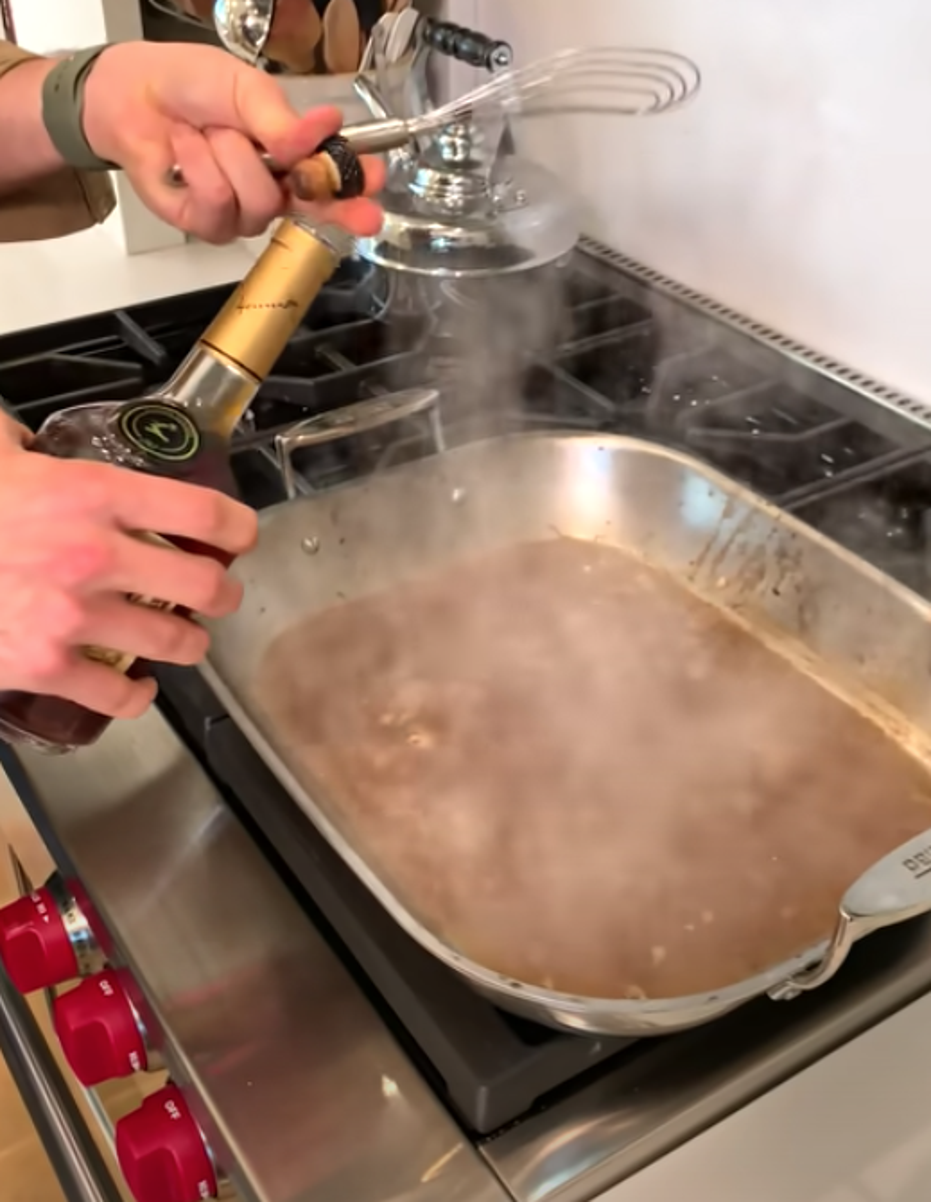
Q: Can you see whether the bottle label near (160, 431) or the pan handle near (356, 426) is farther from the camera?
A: the pan handle
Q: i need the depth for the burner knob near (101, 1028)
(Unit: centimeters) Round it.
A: 76 centimeters
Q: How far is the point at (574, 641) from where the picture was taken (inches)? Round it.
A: 37 inches
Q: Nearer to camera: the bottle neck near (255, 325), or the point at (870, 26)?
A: the bottle neck near (255, 325)
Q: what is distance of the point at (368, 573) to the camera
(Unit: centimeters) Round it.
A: 96 centimeters
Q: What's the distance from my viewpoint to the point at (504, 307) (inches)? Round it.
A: 45 inches
